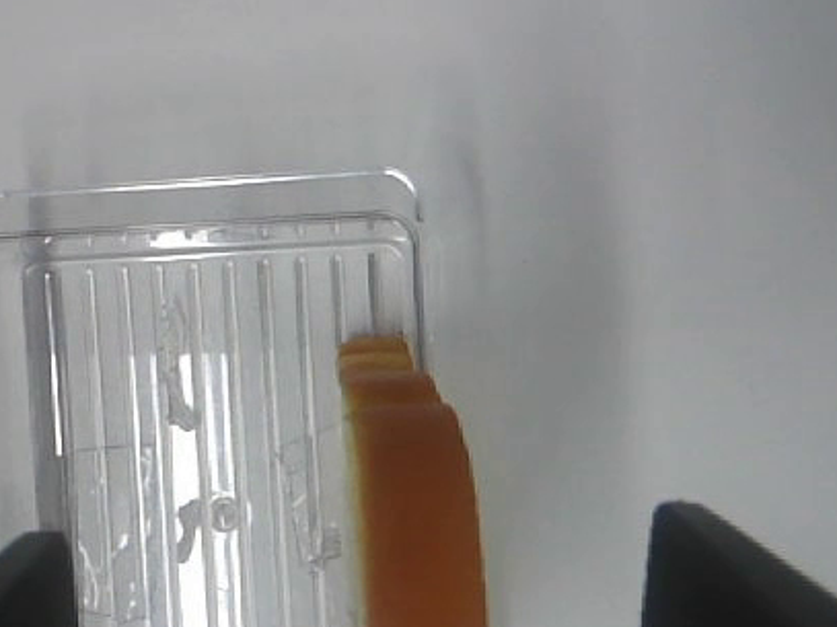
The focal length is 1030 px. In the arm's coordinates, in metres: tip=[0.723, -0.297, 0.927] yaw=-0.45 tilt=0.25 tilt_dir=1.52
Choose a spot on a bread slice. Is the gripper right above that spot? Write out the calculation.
Bread slice: pixel (420, 562)
Spot straight below the gripper: (367, 460)
Gap right in the picture ≈ 0.009 m
Gap up in the picture ≈ -0.014 m
Picture right, in the arm's axes = (cos(yaw), sin(yaw)) = (cos(-0.45), sin(-0.45)) = (0.900, -0.435)
Picture up, in the arm's axes = (-sin(yaw), cos(yaw)) = (0.435, 0.900)
Move = gap right * picture right + gap up * picture up = 0.009 * (0.900, -0.435) + (-0.014) * (0.435, 0.900) = (0.002, -0.017) m
New position = tip + move = (0.723, -0.297) + (0.002, -0.017) = (0.725, -0.314) m
Length of the move = sqrt(0.002^2 + (-0.017)^2) = 0.017 m
Lined up (within 0.02 m)? 0.017 < 0.02, so yes
